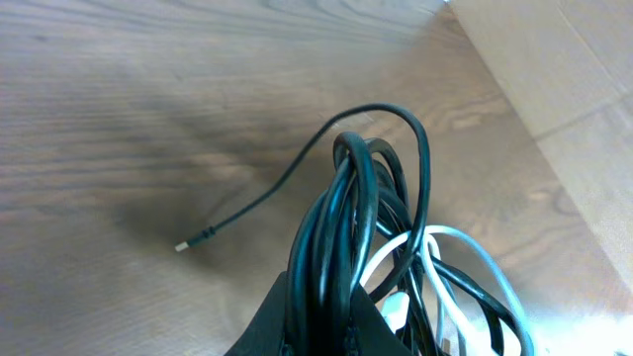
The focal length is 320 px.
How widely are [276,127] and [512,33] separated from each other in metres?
0.66

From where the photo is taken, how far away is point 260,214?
328 mm

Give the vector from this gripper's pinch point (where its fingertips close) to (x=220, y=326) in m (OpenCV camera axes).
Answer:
(-0.082, 0.091, 0.172)

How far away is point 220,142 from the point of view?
340 millimetres

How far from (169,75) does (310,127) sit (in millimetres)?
170

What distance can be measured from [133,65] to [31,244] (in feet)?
0.63

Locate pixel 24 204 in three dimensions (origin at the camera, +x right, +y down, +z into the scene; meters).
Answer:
(-0.221, 0.019, 0.238)

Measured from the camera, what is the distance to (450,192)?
0.50m

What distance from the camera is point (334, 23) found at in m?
0.54

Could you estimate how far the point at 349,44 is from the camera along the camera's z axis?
0.53 m

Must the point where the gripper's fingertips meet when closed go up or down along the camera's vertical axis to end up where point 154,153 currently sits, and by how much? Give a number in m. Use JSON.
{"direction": "up", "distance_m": 0.057}

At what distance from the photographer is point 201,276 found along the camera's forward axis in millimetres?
277

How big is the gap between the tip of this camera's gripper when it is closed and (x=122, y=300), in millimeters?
218

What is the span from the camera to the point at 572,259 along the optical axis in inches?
23.58

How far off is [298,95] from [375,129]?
4.98 inches

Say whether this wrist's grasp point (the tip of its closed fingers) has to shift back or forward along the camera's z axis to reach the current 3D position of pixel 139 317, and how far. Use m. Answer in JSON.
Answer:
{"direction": "forward", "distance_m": 0.148}

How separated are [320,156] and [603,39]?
635mm

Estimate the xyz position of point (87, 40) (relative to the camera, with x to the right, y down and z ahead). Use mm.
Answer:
(-230, -137, 315)

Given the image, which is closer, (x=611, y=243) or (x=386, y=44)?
(x=386, y=44)

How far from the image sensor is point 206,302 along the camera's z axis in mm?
270

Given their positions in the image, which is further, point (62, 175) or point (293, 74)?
point (293, 74)

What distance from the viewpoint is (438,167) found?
511 millimetres

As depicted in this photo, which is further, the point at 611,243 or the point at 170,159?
the point at 611,243

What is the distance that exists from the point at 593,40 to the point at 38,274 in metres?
0.91

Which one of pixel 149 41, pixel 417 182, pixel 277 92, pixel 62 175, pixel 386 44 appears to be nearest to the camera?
pixel 62 175

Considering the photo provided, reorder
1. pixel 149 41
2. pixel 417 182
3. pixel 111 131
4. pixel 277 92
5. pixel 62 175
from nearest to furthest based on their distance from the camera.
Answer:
pixel 62 175 < pixel 111 131 < pixel 149 41 < pixel 277 92 < pixel 417 182

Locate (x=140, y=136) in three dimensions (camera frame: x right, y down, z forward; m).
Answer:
(-0.168, -0.039, 0.301)
